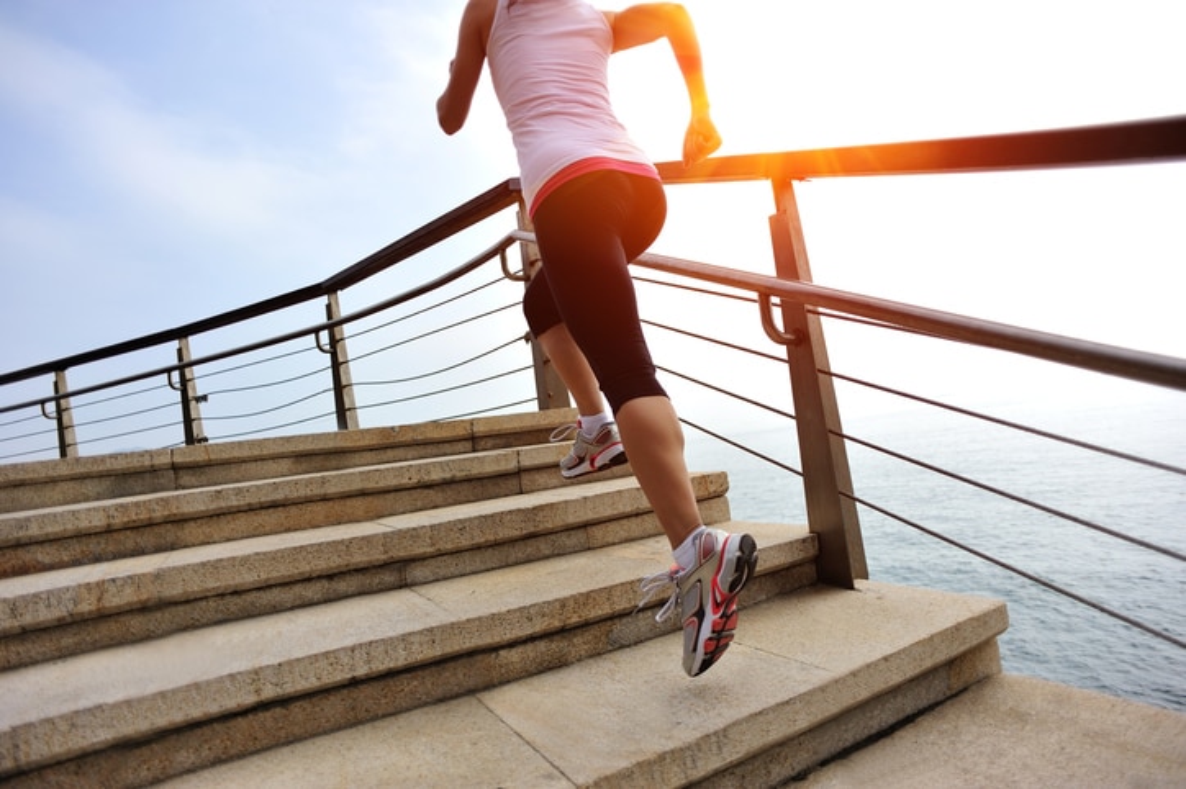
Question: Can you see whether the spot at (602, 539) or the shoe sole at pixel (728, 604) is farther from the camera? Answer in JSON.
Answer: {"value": "spot at (602, 539)"}

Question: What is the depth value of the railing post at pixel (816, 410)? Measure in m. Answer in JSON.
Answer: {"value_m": 1.978}

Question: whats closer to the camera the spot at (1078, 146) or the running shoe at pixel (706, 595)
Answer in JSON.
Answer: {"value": "spot at (1078, 146)"}

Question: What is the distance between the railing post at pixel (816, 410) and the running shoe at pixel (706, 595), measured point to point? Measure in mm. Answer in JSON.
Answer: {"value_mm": 786}

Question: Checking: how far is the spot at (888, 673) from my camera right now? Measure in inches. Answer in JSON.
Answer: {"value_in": 59.8}

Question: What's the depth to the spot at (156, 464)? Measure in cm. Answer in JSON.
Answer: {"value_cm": 255.7}

